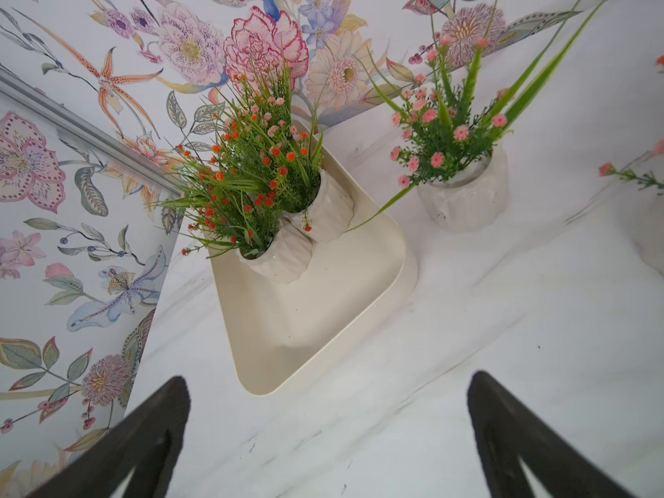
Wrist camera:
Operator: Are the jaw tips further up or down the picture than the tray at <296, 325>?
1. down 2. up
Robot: 1
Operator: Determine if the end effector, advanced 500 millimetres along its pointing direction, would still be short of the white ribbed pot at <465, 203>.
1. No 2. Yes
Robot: 1
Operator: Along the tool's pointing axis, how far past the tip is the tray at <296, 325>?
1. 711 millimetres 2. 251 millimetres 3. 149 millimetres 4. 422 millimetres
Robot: 2
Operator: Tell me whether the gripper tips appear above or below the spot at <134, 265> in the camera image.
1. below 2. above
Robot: 1
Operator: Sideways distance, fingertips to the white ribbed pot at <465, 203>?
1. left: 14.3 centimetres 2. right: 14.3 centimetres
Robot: 2
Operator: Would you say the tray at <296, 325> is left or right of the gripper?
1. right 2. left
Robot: 2
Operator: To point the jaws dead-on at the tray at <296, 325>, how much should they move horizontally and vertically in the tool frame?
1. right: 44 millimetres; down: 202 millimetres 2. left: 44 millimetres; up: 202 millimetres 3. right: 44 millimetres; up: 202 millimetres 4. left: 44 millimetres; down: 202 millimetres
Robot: 4
